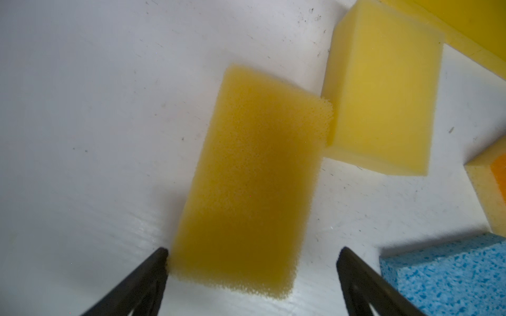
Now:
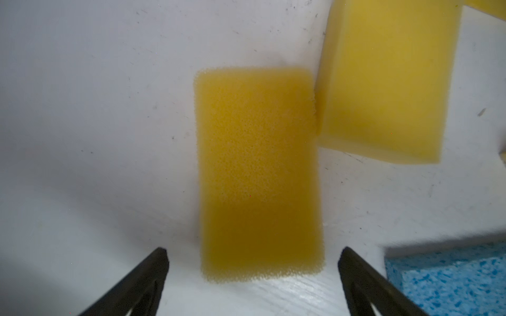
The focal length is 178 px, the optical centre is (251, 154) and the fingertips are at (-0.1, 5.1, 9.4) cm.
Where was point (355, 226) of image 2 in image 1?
[355, 228]
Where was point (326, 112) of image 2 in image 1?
[339, 123]
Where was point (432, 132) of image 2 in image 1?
[423, 147]
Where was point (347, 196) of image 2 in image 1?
[349, 201]
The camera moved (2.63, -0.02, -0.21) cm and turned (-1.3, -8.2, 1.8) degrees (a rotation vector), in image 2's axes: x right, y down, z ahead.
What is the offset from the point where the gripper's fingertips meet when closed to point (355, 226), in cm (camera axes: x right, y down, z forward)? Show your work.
Match in image 1: (355, 228)
Lens distortion: small
Without the rotation = (355, 228) rotated by (1.3, 8.2, -1.8) degrees = (394, 227)
Shift in x = 394 - 355 = 39 px
Pixels from centre = 394 - 251 = 143 px
Depth = (focal length · move right - pixels from centre · move ahead) / shift = (178 · 2.63 - 143 · (-0.21)) / 39 = (468.14 - (-30.03)) / 39 = 498.17 / 39 = 12.8 cm
Right of the camera ≈ 7.4 cm
Down from the camera ≈ 4.9 cm
From the fingertips = (right, down, depth) - fingertips = (7.4, 4.9, 12.8) - (-0.1, 5.1, 9.4) = (7.5, -0.2, 3.4) cm
Is that point where the fingertips would close? no
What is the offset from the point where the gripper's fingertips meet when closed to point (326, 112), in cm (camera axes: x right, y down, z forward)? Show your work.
Match in image 1: (339, 123)
Lens distortion: small
Without the rotation = (339, 123) rotated by (1.3, 8.2, -1.8) degrees = (373, 112)
Shift in x = 373 - 326 = 47 px
Pixels from centre = 373 - 251 = 122 px
Depth = (focal length · move right - pixels from centre · move ahead) / shift = (178 · 2.63 - 122 · (-0.21)) / 47 = (468.14 - (-25.62)) / 47 = 493.76 / 47 = 10.5 cm
Right of the camera ≈ 4.4 cm
Down from the camera ≈ -2.3 cm
From the fingertips = (right, down, depth) - fingertips = (4.4, -2.3, 10.5) - (-0.1, 5.1, 9.4) = (4.5, -7.4, 1.1) cm
Is that point where the fingertips would close? no
